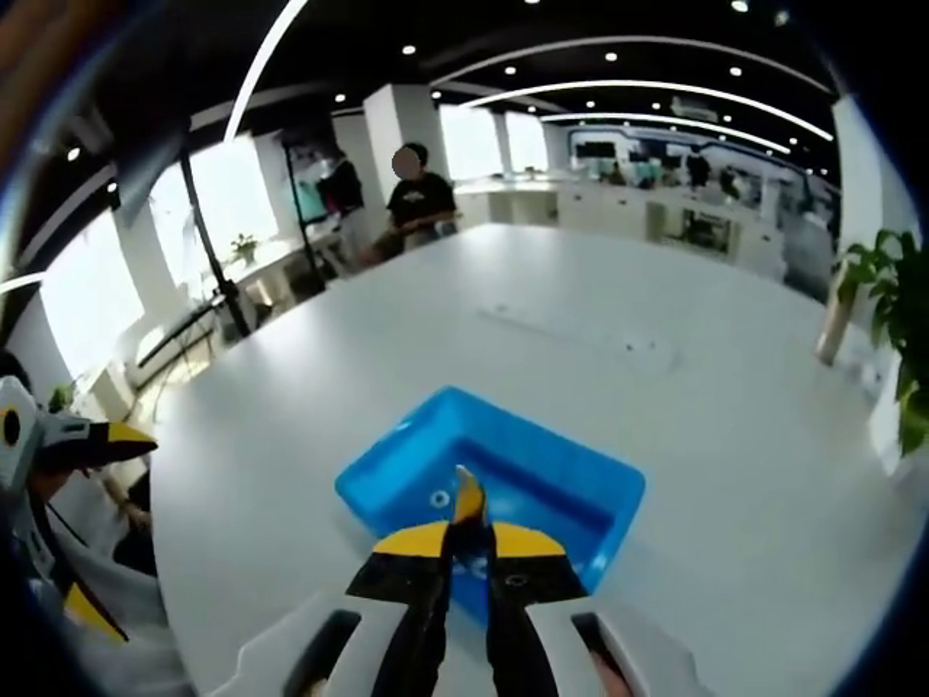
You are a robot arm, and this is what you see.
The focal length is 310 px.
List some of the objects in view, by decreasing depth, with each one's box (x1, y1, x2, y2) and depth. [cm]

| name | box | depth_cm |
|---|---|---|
| computer monitor | [575, 141, 617, 160] | 332.9 |
| computer monitor | [639, 138, 666, 160] | 303.8 |
| white cabinet | [456, 193, 496, 229] | 260.2 |
| green potted plant | [232, 234, 258, 264] | 213.5 |
| white cabinet | [557, 184, 646, 240] | 192.2 |
| small metal nut | [430, 489, 451, 508] | 22.6 |
| blue plastic tray | [335, 388, 644, 624] | 22.3 |

